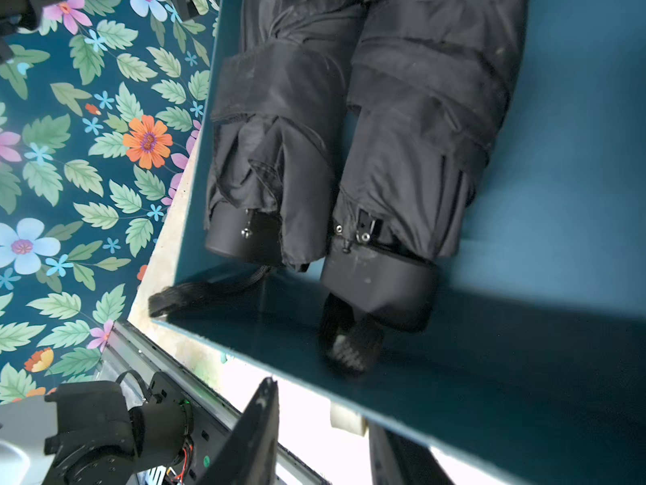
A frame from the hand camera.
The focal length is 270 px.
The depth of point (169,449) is 311 mm.
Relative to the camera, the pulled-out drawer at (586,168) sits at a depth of 80 mm.
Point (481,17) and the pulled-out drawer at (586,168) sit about 49 mm from each other.
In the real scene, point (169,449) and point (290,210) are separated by 355 mm, point to point.
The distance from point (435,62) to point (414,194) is 35 mm.
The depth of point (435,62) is 77 mm.
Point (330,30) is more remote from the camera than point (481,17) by 31 mm.
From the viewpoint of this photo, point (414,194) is 83 mm away.
